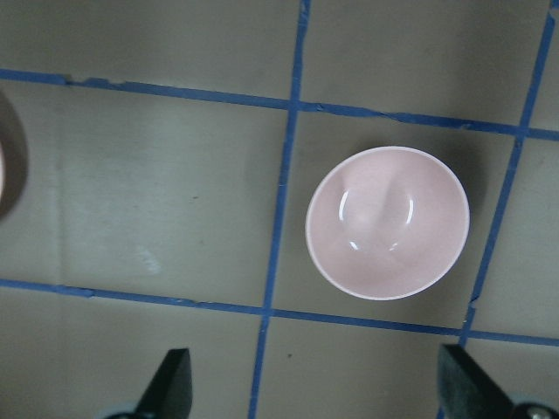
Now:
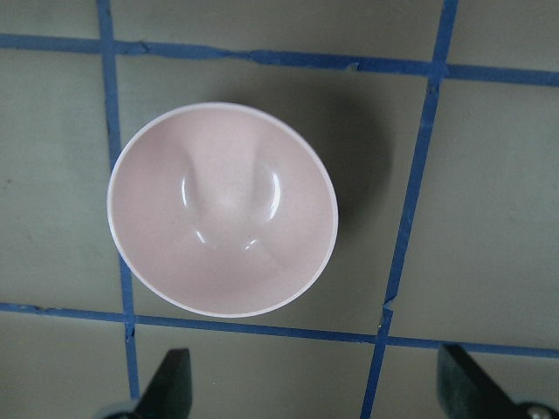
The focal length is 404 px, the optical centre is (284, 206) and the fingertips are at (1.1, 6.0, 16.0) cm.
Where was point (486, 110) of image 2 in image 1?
[553, 160]
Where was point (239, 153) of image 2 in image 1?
[379, 182]
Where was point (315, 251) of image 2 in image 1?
[438, 259]
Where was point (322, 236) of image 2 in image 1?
[447, 247]
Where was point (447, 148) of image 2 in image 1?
[525, 185]
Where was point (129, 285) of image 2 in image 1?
[272, 284]
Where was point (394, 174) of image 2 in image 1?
[486, 203]
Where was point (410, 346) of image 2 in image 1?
[487, 339]
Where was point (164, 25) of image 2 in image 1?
[337, 93]
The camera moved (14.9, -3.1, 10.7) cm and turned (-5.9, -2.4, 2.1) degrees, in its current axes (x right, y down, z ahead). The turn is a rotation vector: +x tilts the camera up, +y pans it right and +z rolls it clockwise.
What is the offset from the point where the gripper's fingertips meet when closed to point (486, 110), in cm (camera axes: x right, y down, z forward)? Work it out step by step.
In image 1: (553, 160)
Lens distortion: small
Without the rotation = (553, 160) rotated by (5.9, 2.4, -2.1) degrees = (581, 104)
Disparity in x = 581 − 486 = 95 px
Pixels from centre = 581 − 284 = 297 px
Depth = (focal length × move right − pixels from centre × move ahead) ÷ disparity = (404 × 14.9 − 297 × 10.7) ÷ 95 = (6019.6 − 3177.9) ÷ 95 = 2841.7 ÷ 95 = 29.9 cm
Right of the camera = (x − centre x) × depth ÷ focal length = (486 − 284) × 29.9 ÷ 404 = 14.9 cm
Down from the camera = (y − centre y) × depth ÷ focal length = (110 − 206) × 29.9 ÷ 404 = -7.1 cm
Offset = (right, down, depth) − fingertips = (14.9, -7.1, 29.9) − (1.1, 6.0, 16.0) = (13.8, -13.1, 13.9) cm
Would the fingertips close on that exact spot? no
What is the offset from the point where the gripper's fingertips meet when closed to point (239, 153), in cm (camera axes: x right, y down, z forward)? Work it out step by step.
In image 1: (379, 182)
Lens distortion: small
Without the rotation = (379, 182) rotated by (5.9, 2.4, -2.1) degrees = (397, 135)
Disparity in x = 397 − 239 = 158 px
Pixels from centre = 397 − 284 = 113 px
Depth = (focal length × move right − pixels from centre × move ahead) ÷ disparity = (404 × 14.9 − 113 × 10.7) ÷ 158 = (6019.6 − 1209.1) ÷ 158 = 4810.5 ÷ 158 = 30.4 cm
Right of the camera = (x − centre x) × depth ÷ focal length = (239 − 284) × 30.4 ÷ 404 = -3.4 cm
Down from the camera = (y − centre y) × depth ÷ focal length = (153 − 206) × 30.4 ÷ 404 = -4.0 cm
Offset = (right, down, depth) − fingertips = (-3.4, -4.0, 30.4) − (1.1, 6.0, 16.0) = (-4.5, -10.0, 14.4) cm
Would the fingertips close on that exact spot? no
